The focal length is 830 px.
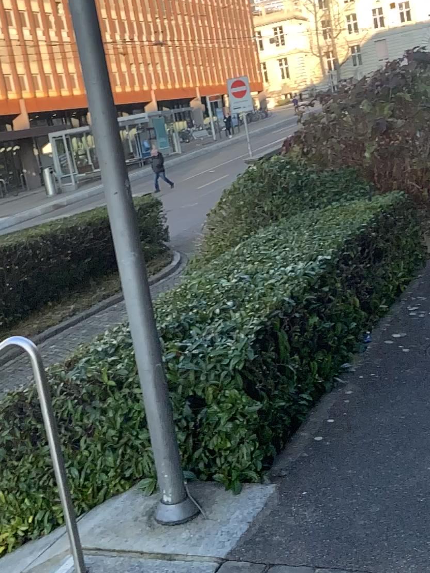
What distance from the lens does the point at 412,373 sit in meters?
5.04

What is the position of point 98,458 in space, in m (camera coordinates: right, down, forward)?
(-0.58, 0.85, 4.19)

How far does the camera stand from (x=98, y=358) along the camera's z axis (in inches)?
178

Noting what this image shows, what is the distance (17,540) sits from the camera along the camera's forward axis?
428 centimetres

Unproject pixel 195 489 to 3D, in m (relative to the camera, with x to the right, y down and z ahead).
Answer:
(-0.09, 0.90, 3.76)

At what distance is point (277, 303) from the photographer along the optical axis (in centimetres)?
482

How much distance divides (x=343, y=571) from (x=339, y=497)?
583 mm

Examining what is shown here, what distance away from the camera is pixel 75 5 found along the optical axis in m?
3.27

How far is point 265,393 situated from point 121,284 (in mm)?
1299

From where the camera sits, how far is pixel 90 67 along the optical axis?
3359mm

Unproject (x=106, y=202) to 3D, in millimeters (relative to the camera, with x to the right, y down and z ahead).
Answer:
(-454, -349, 3430)

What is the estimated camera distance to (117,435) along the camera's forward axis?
14.1ft

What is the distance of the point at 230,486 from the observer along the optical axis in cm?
387

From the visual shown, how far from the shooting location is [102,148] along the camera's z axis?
134 inches
